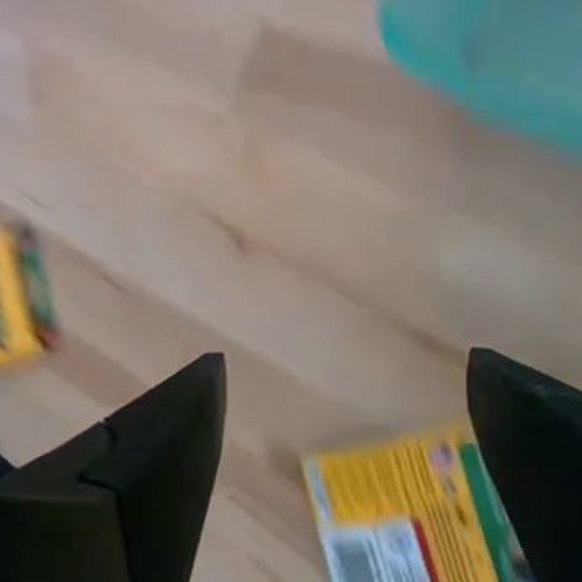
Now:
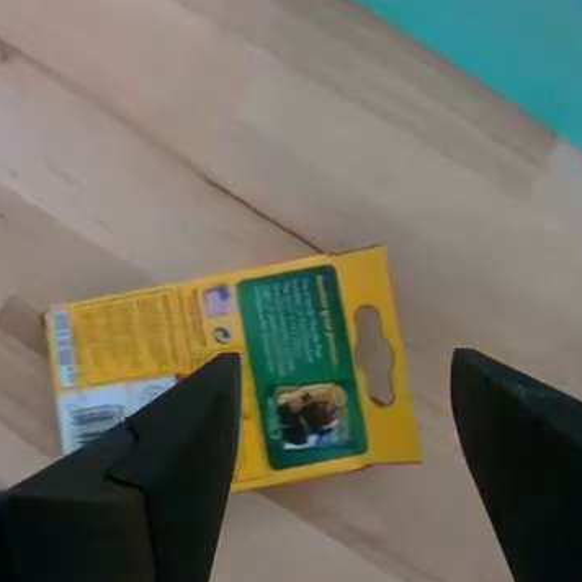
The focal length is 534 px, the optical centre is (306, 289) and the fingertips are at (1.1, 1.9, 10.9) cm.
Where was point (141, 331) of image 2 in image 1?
[378, 479]
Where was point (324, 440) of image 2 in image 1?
out of view
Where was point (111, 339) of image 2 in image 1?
[356, 486]
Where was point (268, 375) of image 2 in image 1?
[496, 525]
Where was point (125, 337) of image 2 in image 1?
[366, 485]
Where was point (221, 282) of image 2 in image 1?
[442, 441]
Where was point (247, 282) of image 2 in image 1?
[467, 440]
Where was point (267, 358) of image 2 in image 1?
[491, 510]
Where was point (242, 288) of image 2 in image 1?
[463, 450]
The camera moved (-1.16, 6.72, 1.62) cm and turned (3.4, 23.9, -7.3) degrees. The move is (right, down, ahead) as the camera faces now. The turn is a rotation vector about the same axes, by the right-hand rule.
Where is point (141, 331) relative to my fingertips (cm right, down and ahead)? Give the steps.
In image 1: (378, 479)
Lens distortion: small
Corrected for the turn = (378, 479) rotated by (-3.4, -23.9, 7.3) degrees = (121, 518)
Shift in y = 518 − 331 = 187 px
Pixels from centre = 518 − 289 = 229 px
Depth = (focal length × move down − pixels from centre × move ahead) ÷ shift = (534 × 6.72 − 229 × 1.62) ÷ 187 = (3588.48 − 370.98) ÷ 187 = 3217.5 ÷ 187 = 17.2 cm
Right of the camera = (x − centre x) × depth ÷ focal length = (141 − 306) × 17.2 ÷ 534 = -5.3 cm
Down from the camera = (y − centre y) × depth ÷ focal length = (331 − 289) × 17.2 ÷ 534 = 1.4 cm
Offset = (right, down, depth) − fingertips = (-5.3, 1.4, 17.2) − (1.1, 1.9, 10.9) = (-6.4, -0.5, 6.3) cm
Between the fingers? no
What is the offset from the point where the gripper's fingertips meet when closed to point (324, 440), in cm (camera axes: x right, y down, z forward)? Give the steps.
In image 1: out of view, so can't triangulate
Estimated depth ≈ 16.6 cm
Right of the camera = (x − centre x) × depth ÷ focal length = (324 − 306) × 16.6 ÷ 534 = 0.6 cm
Down from the camera = (y − centre y) × depth ÷ focal length = (440 − 289) × 16.6 ÷ 534 = 4.7 cm
Offset = (right, down, depth) − fingertips = (0.6, 4.7, 16.6) − (1.1, 1.9, 10.9) = (-0.5, 2.8, 5.7) cm
Between the fingers? no
